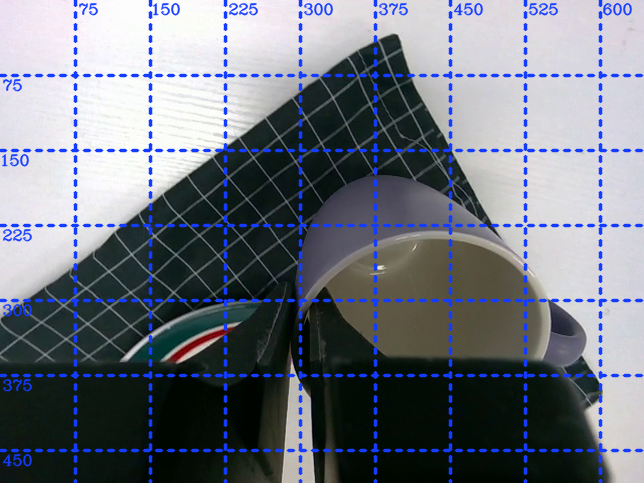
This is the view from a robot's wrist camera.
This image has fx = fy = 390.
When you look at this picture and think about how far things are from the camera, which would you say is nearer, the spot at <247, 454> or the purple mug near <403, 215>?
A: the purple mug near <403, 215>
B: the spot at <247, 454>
B
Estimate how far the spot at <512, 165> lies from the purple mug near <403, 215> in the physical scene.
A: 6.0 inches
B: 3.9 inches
A
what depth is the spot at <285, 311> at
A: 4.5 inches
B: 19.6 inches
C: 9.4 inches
A
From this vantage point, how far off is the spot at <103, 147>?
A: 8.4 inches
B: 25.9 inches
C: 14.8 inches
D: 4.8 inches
A
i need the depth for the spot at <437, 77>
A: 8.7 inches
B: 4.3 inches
A
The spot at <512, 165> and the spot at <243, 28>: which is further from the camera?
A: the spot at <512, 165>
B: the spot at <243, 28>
A
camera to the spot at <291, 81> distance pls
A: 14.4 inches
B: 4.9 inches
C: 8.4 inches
C
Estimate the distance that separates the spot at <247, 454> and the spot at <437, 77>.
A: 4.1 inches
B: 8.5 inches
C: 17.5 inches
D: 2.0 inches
B
